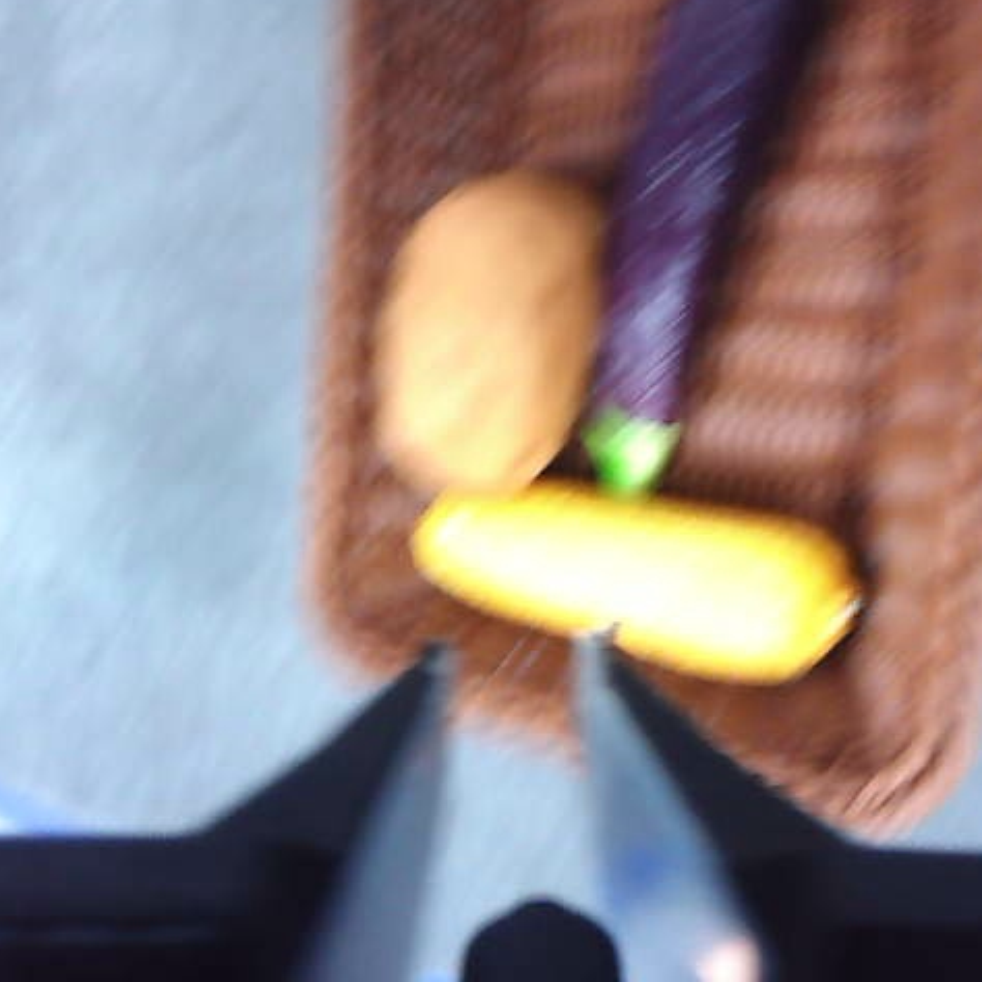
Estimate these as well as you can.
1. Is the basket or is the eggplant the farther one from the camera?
The eggplant.
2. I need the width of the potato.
2.6 inches.
